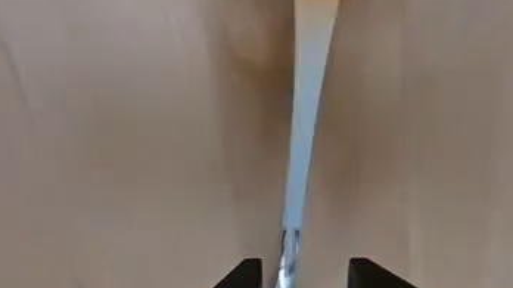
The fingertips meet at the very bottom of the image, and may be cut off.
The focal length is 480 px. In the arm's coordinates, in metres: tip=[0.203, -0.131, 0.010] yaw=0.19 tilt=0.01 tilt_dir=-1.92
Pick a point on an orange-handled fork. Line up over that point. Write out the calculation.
Orange-handled fork: pixel (298, 176)
Going straight down, the gripper lands at: (296, 231)
Error right in the picture ≈ 0.000 m
Error up in the picture ≈ 0.016 m
Picture right, in the arm's axes = (cos(yaw), sin(yaw)) = (cos(0.19), sin(0.19)) = (0.982, 0.189)
Picture up, in the arm's axes = (-sin(yaw), cos(yaw)) = (-0.189, 0.982)
Move = error right · picture right + error up · picture up = 0.000 · (0.982, 0.189) + 0.016 · (-0.189, 0.982) = (-0.003, 0.016) m
Target = tip + move = (0.203, -0.131) + (-0.003, 0.016) = (0.200, -0.115) m
Length of the move = √((-0.003)² + 0.016²) = 0.016 m
Lined up before moving (within 0.02 m)? 0.016 < 0.02, so yes
